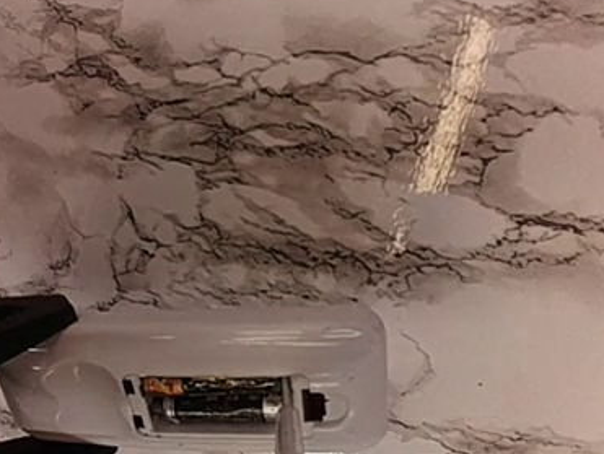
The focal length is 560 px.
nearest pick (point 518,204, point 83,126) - Point 518,204.
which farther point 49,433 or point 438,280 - Point 438,280.
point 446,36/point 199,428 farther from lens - Point 446,36.
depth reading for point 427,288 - 23.9 cm.
